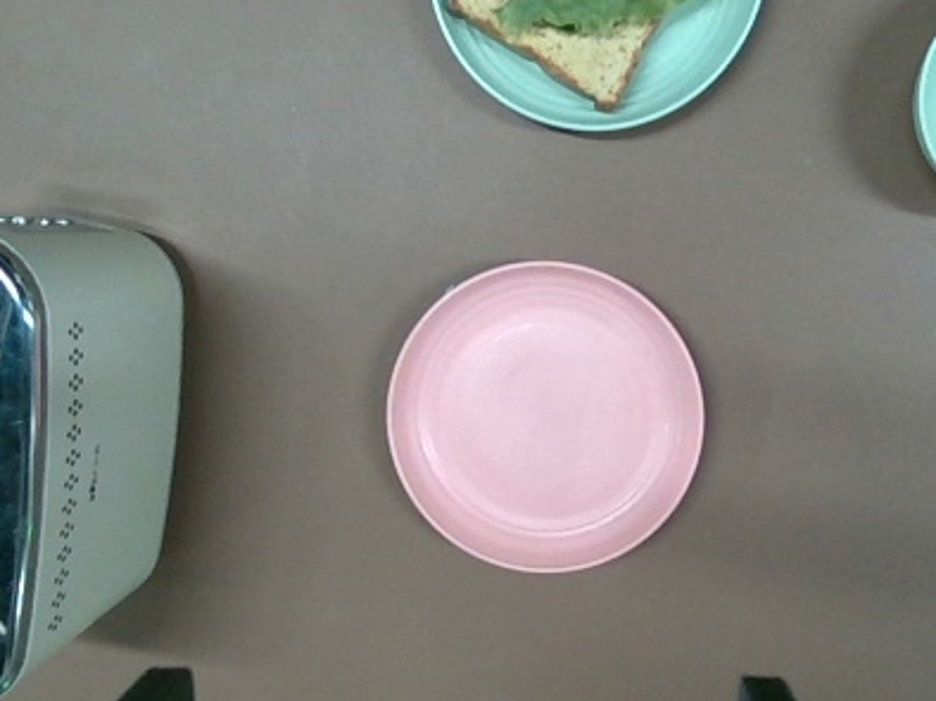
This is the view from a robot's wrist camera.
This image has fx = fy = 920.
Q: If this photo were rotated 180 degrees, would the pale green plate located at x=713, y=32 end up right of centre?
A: no
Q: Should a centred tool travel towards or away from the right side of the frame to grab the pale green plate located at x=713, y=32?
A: towards
